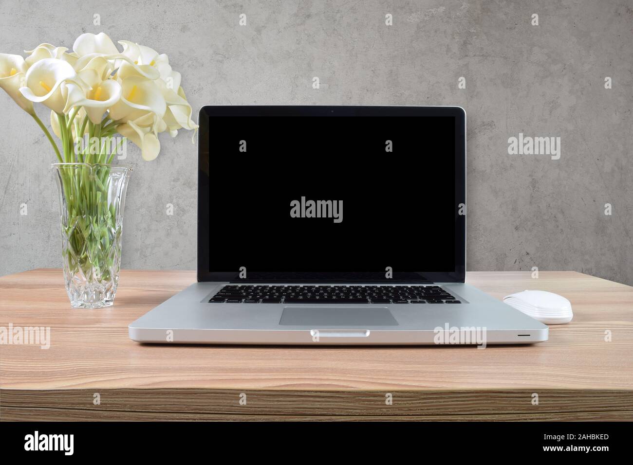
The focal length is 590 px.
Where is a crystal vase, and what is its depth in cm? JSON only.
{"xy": [91, 230], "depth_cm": 58.8}
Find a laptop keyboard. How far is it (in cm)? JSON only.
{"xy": [332, 294], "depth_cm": 58.9}
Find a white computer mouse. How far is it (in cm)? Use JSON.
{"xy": [542, 306], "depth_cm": 53.2}
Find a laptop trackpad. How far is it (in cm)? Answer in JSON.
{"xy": [337, 316], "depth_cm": 50.6}
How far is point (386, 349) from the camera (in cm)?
45.5
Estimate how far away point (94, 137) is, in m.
0.597
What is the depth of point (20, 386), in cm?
38.4
